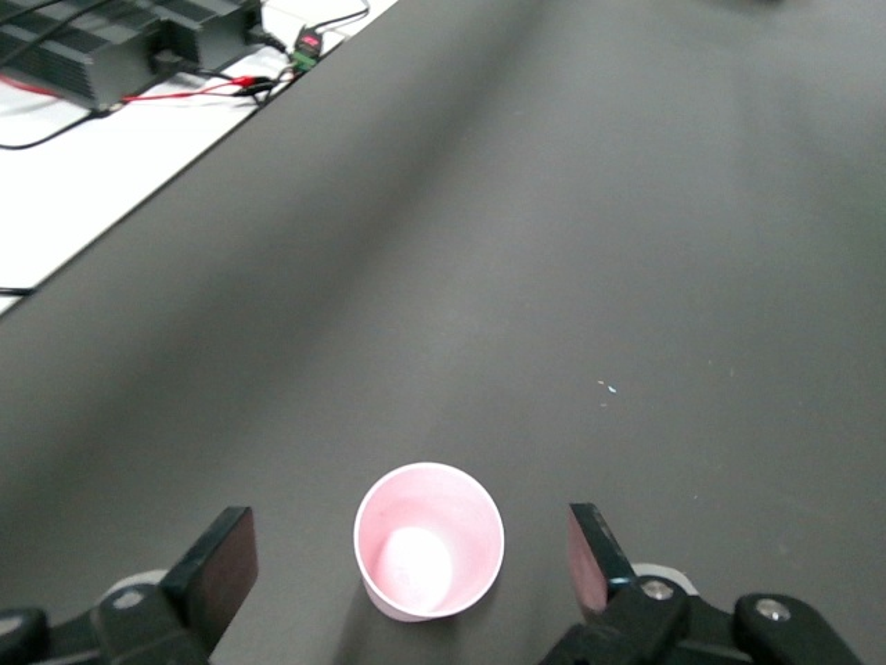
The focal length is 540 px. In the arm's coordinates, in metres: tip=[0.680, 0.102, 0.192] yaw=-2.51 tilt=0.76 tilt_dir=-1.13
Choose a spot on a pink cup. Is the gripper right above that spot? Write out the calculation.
Pink cup: at (429, 532)
Going straight down, the gripper lands at: (377, 638)
Offset right in the picture ~ 0.031 m
Offset up in the picture ~ 0.061 m
Picture right, in the arm's axes = (cos(yaw), sin(yaw)) = (cos(-2.51), sin(-2.51)) = (-0.807, -0.590)
Picture up, in the arm's axes = (-sin(yaw), cos(yaw)) = (0.590, -0.807)
Move = offset right * picture right + offset up * picture up = 0.031 * (-0.807, -0.590) + 0.061 * (0.590, -0.807) = (0.011, -0.068) m
Target = tip + move = (0.680, 0.102) + (0.011, -0.068) = (0.691, 0.034) m
Distance to move = sqrt(0.011**2 + (-0.068)**2) = 0.069 m
Lined up (within 0.02 m)? 0.069 >= 0.02, so no
